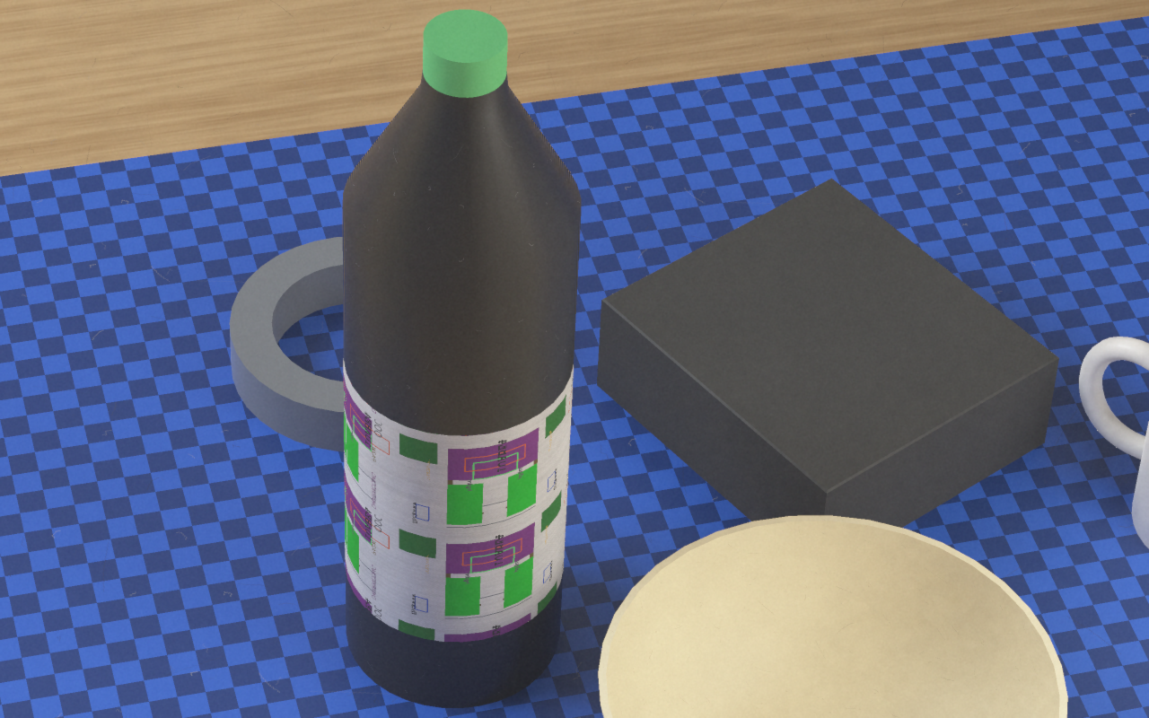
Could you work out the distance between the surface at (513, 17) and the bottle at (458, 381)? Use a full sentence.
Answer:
Taking depth into account, the surface at (513, 17) and the bottle at (458, 381) are 148 cm apart.
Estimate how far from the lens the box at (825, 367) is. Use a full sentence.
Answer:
The distance between the lens and the box at (825, 367) is 158 cm.
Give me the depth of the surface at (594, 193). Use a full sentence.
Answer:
Measured from the camera, the surface at (594, 193) is 174 cm away.
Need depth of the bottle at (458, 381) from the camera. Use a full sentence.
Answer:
In this image, the depth of the bottle at (458, 381) is roughly 138 cm.
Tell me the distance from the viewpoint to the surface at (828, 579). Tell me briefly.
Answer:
The surface at (828, 579) sits 151 cm from the camera.
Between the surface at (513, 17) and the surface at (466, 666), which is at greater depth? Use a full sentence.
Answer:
Of the surface at (513, 17) and the surface at (466, 666), the more remote from the camera is the surface at (513, 17).
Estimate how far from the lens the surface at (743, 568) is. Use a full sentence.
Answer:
From where the picture was taken, the surface at (743, 568) is about 150 cm away.
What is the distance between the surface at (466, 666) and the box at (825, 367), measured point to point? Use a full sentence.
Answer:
A string stretched from the surface at (466, 666) to the box at (825, 367) would measure 21 cm.
